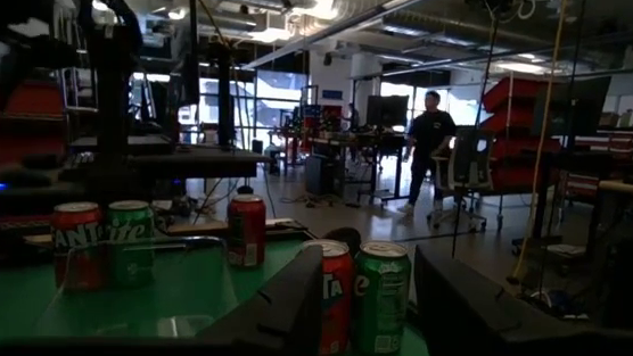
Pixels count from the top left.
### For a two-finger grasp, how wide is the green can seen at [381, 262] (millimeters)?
About 58 mm.

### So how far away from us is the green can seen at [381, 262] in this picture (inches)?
15.7 in.

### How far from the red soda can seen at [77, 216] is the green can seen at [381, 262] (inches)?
It comes to 16.2 in.

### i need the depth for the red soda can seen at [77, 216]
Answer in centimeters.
Maybe 50.0 cm.

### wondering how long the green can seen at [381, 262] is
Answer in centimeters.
I'd guess 12.3 cm.

